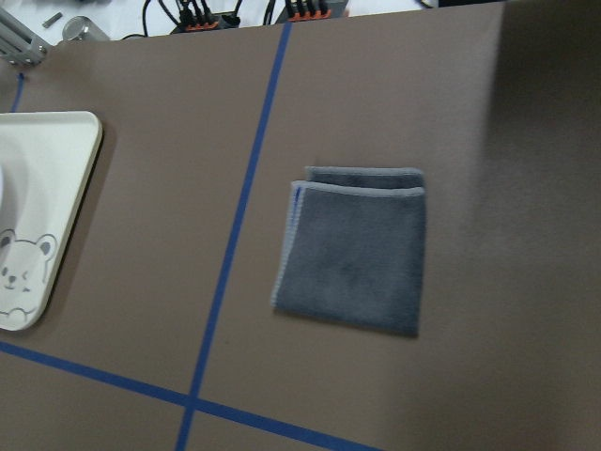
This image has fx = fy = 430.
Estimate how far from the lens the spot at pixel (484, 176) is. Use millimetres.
Approximately 357 millimetres.
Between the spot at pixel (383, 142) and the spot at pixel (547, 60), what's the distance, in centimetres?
About 15.1 centimetres.
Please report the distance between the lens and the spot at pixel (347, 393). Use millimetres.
That's 344 millimetres.
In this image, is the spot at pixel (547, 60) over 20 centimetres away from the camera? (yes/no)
Yes.
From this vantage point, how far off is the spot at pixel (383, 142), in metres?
Close to 0.397 metres.
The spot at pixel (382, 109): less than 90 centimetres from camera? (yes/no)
Yes.
